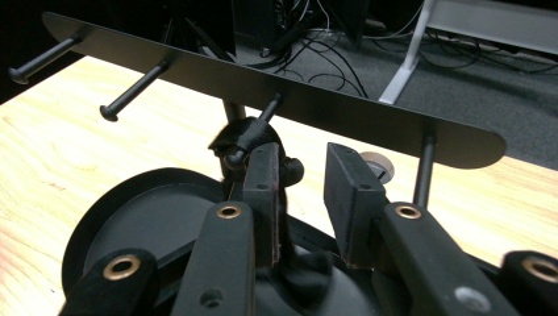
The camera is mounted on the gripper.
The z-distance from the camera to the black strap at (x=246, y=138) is 97 millimeters.
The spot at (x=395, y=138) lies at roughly 121 millimeters from the camera.
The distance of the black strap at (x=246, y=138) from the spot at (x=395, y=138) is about 65 millimeters.
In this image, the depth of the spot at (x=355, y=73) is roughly 1534 millimeters.
